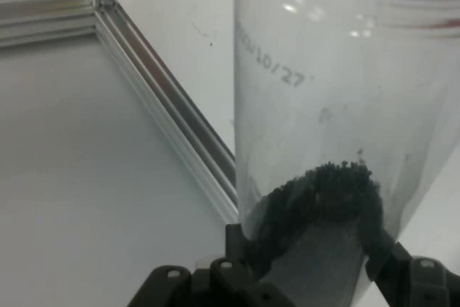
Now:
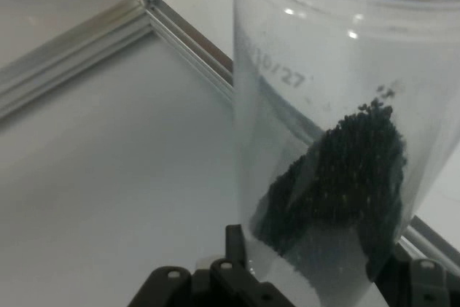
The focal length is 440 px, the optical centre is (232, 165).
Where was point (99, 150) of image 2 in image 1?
[2, 127]
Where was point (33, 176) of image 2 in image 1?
out of view
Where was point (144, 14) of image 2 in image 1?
[92, 14]
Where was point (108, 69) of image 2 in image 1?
[37, 53]
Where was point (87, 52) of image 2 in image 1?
[20, 29]
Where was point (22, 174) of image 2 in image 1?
out of view
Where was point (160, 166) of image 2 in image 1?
[64, 160]
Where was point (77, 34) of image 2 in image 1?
[16, 10]
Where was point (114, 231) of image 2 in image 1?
out of view
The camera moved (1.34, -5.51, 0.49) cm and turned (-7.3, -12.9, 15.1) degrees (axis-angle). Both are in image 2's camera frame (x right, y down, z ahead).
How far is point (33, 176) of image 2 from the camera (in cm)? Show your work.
Same point in image 1: out of view, so can't triangulate
Depth by eye ≈ 78.4 cm
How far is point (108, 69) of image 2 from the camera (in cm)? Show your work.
Same point in image 1: (37, 53)
Lens distortion: small
Corrected for the turn = (37, 53) rotated by (7.3, 12.9, -15.1) degrees = (113, 43)
Parallax in y = 43 - 69 = -26 px
Pixels from centre = 43 - 165 = -122 px
Depth = (focal length * move down - pixels from centre * move ahead) / parallax = (440 * (-5.51) - (-122) * 0.49) / (-26) = (-2424.4 - (-59.78)) / (-26) = -2364.62 / (-26) = 90.9 cm
